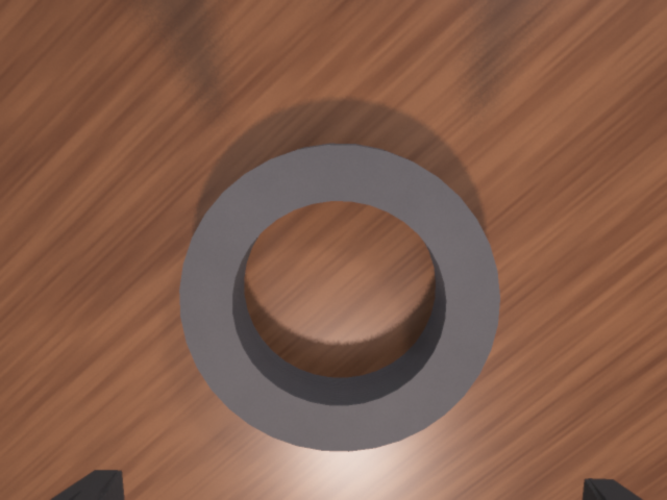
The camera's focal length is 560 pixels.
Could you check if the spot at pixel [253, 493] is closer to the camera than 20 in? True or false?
true
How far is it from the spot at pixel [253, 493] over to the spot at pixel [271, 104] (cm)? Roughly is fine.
16 cm
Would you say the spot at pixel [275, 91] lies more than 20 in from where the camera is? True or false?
false
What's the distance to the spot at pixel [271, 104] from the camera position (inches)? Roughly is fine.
8 in
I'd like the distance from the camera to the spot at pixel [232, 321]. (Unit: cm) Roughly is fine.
20 cm
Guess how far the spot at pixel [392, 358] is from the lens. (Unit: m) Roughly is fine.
0.23 m
